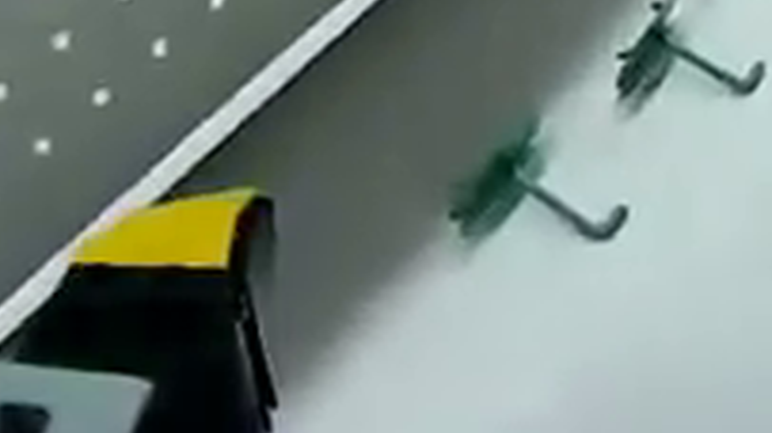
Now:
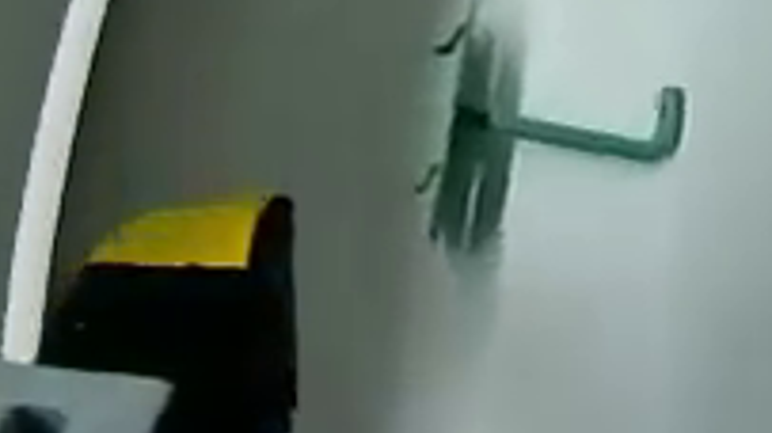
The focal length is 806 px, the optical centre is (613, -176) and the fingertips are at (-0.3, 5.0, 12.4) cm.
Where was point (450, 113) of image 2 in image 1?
[495, 155]
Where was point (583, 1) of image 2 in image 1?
[601, 149]
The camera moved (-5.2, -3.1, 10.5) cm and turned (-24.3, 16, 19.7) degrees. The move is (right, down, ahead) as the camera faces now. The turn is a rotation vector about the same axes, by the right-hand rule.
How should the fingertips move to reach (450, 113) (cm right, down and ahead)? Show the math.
In image 1: (495, 155)
Lens distortion: too large to triangulate
Estimated depth: about 13.4 cm
Right of the camera: about -2.9 cm
Down from the camera: about 5.1 cm
From the fingertips = (right, down, depth) - fingertips = (-2.9, 5.1, 13.4) - (-0.3, 5.0, 12.4) = (-2.6, 0.1, 1.0) cm
Between the fingers? maybe
